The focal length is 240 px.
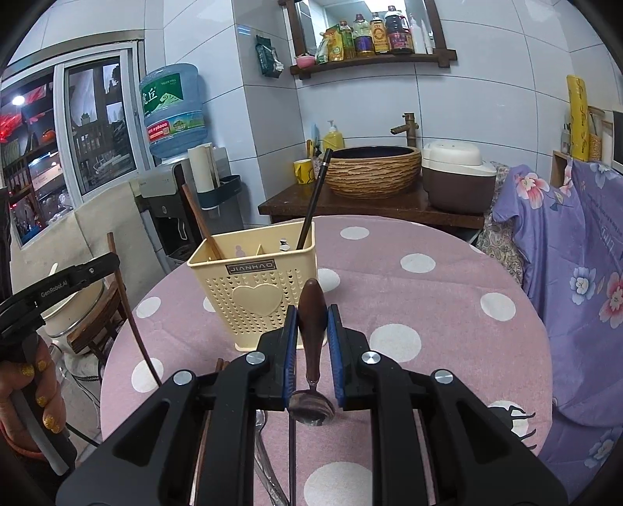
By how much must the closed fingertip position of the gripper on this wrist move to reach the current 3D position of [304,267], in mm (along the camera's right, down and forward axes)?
(-8, -21, 107)

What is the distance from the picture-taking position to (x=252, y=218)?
3.384ft

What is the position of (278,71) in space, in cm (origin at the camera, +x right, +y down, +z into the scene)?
(-13.8, -74.3, 77.6)

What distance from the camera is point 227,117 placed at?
2.660ft

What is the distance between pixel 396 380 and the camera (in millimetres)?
62

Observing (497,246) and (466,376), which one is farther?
(497,246)

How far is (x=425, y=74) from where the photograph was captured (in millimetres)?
731

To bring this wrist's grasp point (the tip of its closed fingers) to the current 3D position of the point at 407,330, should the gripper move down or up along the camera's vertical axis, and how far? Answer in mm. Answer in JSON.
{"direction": "down", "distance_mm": 73}

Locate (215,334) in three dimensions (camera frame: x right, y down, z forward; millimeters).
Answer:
(-155, 132, 346)

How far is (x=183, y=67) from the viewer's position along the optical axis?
24.11 inches

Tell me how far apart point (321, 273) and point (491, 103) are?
1.035m

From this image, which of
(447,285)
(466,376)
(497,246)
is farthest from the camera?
(497,246)

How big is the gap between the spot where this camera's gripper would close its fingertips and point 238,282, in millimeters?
142

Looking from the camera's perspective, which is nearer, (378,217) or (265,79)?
(378,217)

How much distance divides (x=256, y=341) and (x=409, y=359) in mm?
203

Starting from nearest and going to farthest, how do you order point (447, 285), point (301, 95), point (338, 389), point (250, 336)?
point (338, 389), point (250, 336), point (447, 285), point (301, 95)

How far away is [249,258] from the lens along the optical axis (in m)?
0.229

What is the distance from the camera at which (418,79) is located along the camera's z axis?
76.0cm

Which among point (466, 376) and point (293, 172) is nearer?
point (466, 376)

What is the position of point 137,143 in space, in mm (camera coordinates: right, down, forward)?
(-811, -505, 809)

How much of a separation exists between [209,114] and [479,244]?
112.0 centimetres

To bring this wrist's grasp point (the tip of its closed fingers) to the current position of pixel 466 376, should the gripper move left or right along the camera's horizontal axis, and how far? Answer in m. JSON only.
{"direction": "right", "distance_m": 0.185}

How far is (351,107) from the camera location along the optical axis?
96.1cm

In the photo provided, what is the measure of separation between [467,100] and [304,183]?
0.857 metres

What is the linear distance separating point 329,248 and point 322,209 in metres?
0.281

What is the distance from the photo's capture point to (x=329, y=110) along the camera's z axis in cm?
101.1

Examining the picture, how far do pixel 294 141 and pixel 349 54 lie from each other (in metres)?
0.502
